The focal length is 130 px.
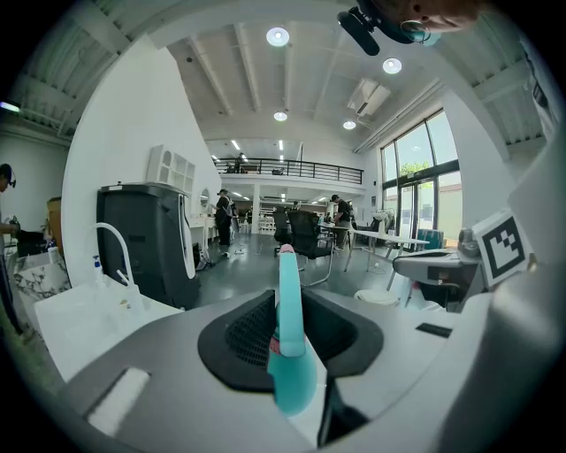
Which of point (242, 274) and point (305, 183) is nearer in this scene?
point (242, 274)

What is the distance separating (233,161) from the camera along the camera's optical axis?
6.051 m

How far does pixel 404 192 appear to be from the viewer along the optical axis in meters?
3.762

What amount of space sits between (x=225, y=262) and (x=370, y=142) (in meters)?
6.733

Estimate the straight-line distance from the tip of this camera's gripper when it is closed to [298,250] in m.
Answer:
1.661

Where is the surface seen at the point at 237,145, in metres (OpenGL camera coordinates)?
(-2.523, 4.279, -6.327)

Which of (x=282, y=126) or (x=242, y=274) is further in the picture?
(x=282, y=126)

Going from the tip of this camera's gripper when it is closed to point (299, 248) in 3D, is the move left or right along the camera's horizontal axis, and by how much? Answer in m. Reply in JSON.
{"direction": "right", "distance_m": 0.192}

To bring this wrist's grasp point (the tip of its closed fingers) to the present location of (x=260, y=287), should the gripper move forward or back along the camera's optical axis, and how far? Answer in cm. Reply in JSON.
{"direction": "forward", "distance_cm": 139.6}

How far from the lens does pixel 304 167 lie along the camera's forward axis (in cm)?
589.3

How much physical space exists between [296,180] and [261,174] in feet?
5.035

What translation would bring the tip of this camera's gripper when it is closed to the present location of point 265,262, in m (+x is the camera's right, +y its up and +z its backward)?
(-0.352, -0.625, -2.266)

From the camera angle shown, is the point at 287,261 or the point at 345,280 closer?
the point at 287,261

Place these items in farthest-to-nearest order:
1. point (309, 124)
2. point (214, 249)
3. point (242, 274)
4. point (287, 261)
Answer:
point (309, 124) > point (214, 249) > point (242, 274) > point (287, 261)

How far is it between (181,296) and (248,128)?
6717 millimetres

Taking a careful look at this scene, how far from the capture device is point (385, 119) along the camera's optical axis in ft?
11.168

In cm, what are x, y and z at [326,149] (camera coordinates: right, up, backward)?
(201.0, 364.0, -571.7)

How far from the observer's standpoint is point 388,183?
174.23 inches

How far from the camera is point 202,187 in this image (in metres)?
2.946

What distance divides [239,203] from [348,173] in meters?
5.775

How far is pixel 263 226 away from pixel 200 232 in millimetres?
3591

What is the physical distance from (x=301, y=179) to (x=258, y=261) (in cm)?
426.8

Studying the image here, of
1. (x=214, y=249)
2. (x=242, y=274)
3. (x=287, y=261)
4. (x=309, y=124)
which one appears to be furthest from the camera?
(x=309, y=124)

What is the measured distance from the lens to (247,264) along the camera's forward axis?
2155 millimetres

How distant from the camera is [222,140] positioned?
5434 mm

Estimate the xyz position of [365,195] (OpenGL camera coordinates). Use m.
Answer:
(3.775, 1.408, -5.596)

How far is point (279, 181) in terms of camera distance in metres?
5.548
